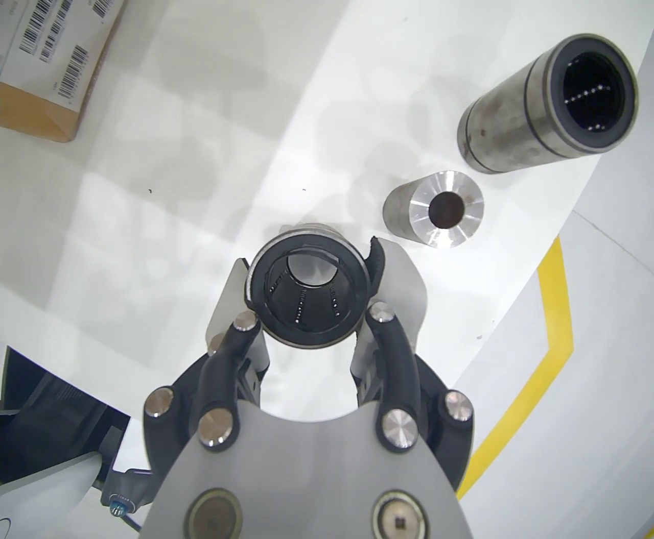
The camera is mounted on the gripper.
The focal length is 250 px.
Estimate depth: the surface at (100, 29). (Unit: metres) Its depth is about 0.134 metres.
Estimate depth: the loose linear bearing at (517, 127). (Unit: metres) Its depth is about 0.106 metres.
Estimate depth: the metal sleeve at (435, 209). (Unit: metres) Its depth is about 0.121 metres.
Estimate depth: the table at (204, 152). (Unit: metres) Its depth is about 0.160 metres.
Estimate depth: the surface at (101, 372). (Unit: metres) Its depth is about 0.192 metres.
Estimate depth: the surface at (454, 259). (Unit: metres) Its depth is about 0.168 metres.
